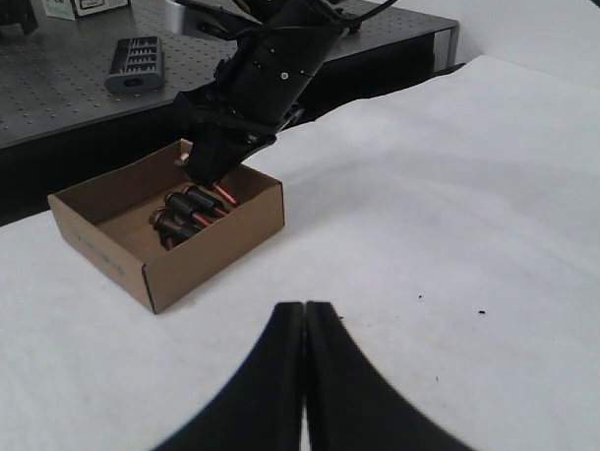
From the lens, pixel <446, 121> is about 25.2 inches away.
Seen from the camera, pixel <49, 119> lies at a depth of 21.0 inches.
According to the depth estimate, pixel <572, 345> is 13.4 inches from the camera.
